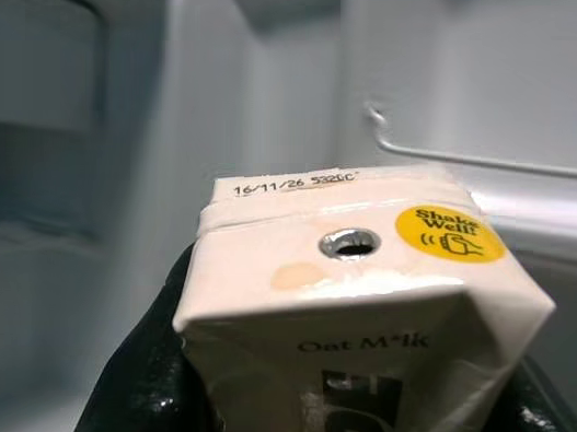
(1) Nearer to camera: the oat milk carton at (358,300), or point (333,193)?
Solution: The oat milk carton at (358,300)
(2) If I'm looking through this camera, how far away is point (370,411) in cm? No need to be exact.
Solution: About 6 cm
(3) Depth reading at point (43,22) in cm? No need to be exact.
Solution: About 35 cm
(4) Given point (107,32) and point (218,238), return the one farther from the camera.
Solution: Point (107,32)
(5) Is the camera more than 2.6 cm away from point (431,253)? Return a boolean.
Solution: True
